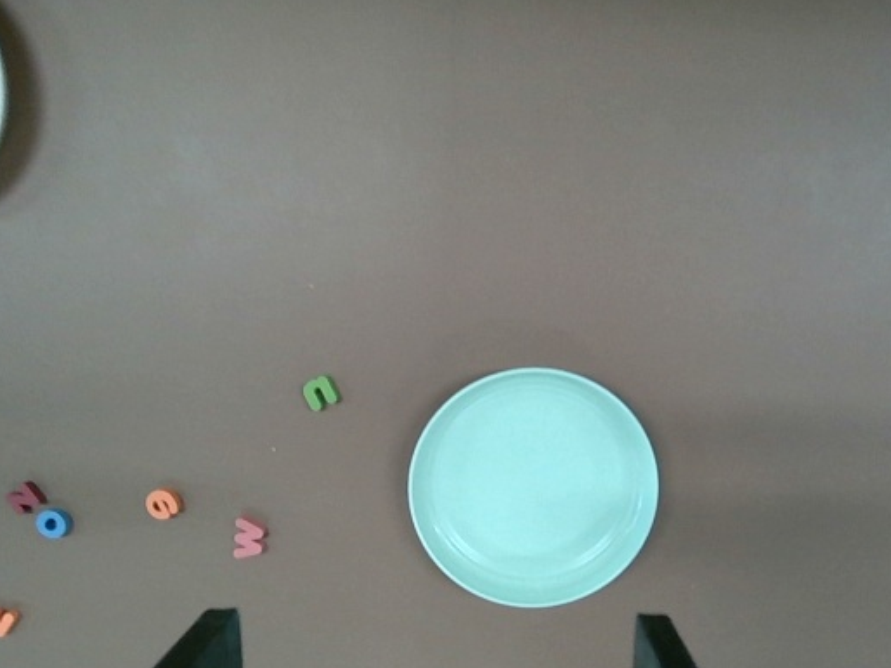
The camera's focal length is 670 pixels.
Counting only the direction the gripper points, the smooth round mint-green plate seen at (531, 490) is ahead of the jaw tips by 38.3 cm.
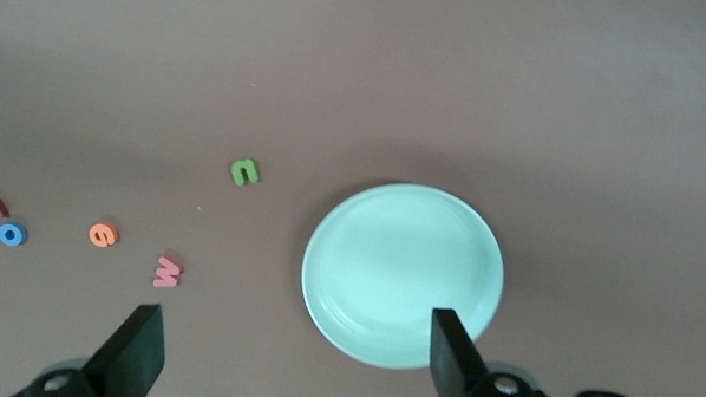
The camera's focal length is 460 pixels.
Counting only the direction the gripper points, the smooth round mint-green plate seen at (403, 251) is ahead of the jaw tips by 29.4 cm.
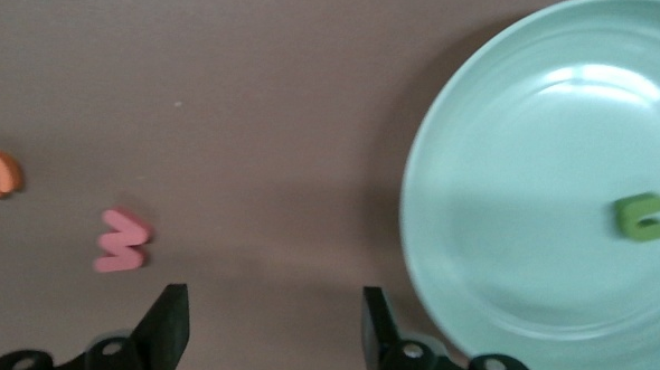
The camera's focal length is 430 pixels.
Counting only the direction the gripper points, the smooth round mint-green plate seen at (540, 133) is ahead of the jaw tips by 6.3 cm.
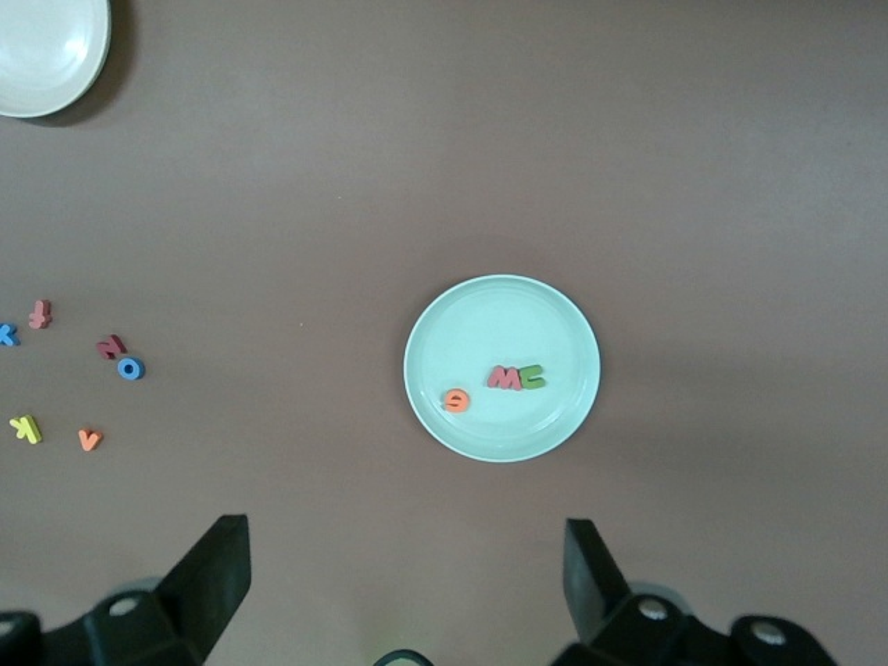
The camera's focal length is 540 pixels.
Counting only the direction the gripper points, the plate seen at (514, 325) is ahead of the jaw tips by 39.3 cm.
